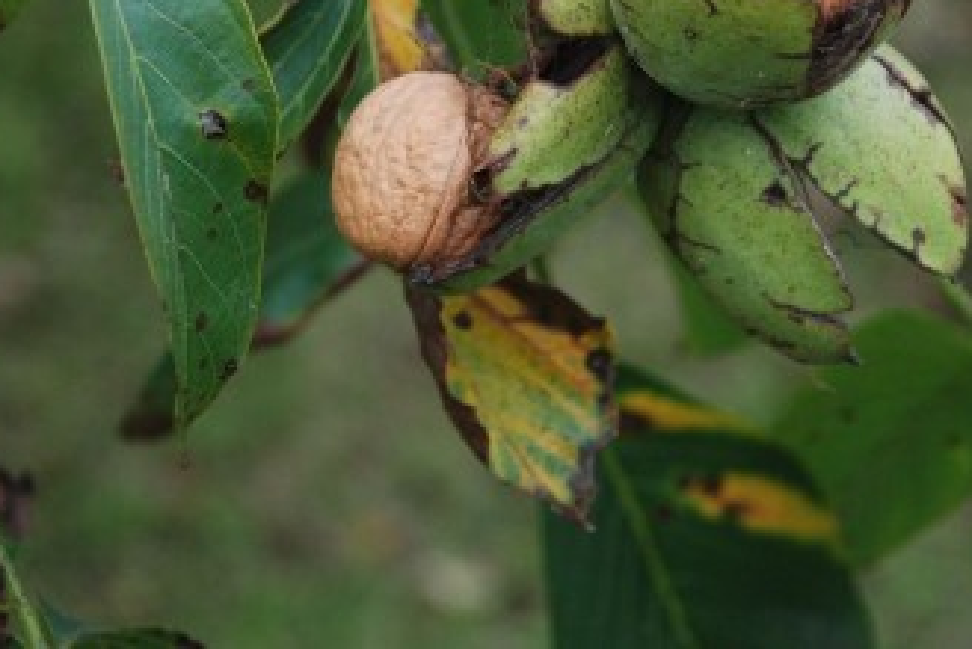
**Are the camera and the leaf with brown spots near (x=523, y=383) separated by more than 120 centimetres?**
no

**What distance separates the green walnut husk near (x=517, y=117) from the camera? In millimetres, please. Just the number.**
480

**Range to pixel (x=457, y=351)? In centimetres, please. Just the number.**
52.8

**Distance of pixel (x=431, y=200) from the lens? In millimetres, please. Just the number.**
487

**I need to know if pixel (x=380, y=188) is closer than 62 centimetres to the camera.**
yes

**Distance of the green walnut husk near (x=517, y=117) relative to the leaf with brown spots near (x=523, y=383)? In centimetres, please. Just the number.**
6.8

